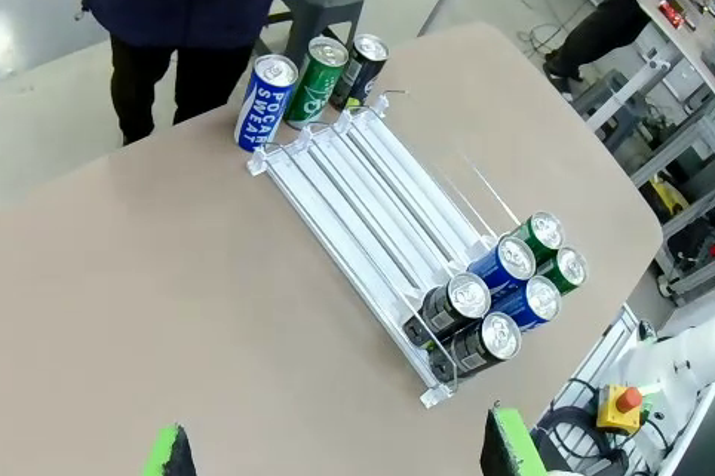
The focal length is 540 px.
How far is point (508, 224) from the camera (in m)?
0.78
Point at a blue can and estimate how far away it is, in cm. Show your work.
Pixel: (508, 266)
Endpoints: (491, 250), (520, 284)
Span in pixels = sqrt((520 - 491)^2 + (284 - 250)^2) = 45 px
Physical span: about 4.9 cm
Depth = focal length * physical span / span in pixels = 540 * 4.9 / 45 = 58.8 cm
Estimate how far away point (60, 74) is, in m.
1.70
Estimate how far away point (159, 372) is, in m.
0.55
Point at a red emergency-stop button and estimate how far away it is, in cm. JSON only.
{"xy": [629, 399], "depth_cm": 78.3}
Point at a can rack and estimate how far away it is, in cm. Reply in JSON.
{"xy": [389, 226], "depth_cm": 69.8}
